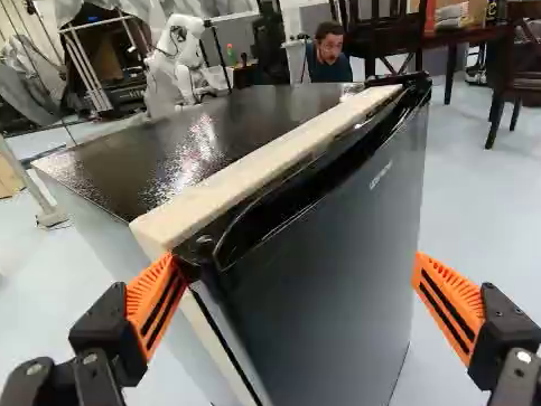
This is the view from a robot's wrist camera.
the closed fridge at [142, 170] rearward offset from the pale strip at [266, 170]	6.5 centimeters.
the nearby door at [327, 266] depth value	26.6 centimeters.
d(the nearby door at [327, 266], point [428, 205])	138.7 centimeters.
